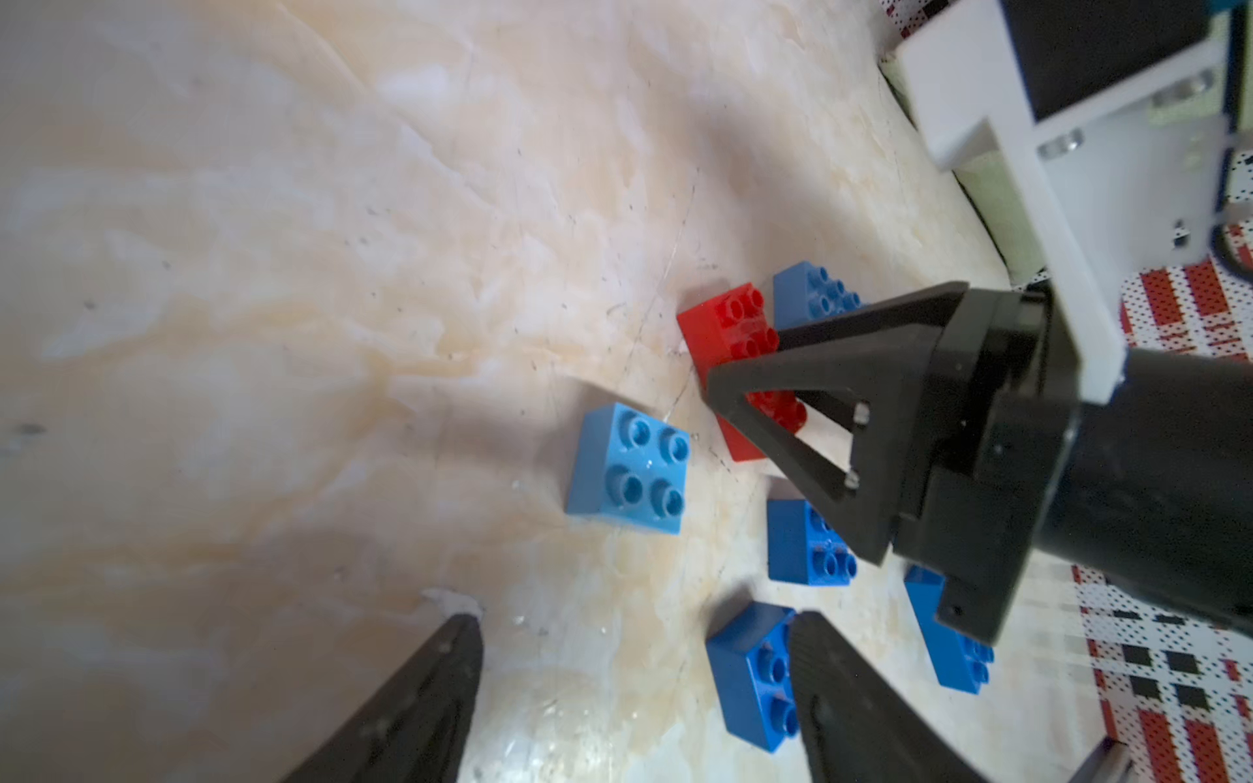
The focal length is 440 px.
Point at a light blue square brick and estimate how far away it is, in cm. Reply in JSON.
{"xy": [631, 466], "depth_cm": 13.1}
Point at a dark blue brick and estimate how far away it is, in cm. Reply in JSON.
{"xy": [745, 670], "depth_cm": 14.8}
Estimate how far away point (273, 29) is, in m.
0.113
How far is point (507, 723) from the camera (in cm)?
11.4
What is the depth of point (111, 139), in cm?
9.1
